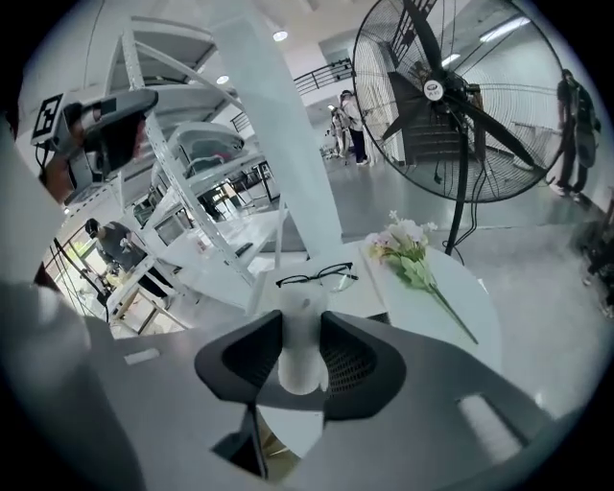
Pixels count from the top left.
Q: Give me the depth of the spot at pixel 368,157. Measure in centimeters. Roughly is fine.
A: 254 cm
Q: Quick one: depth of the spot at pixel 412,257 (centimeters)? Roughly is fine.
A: 26 cm
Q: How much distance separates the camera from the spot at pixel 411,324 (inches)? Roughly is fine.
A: 8 in
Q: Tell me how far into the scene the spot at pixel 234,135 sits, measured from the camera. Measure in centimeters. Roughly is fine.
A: 57 cm
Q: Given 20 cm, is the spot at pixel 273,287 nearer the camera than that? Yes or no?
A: no
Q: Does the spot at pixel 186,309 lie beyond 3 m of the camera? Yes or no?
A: no
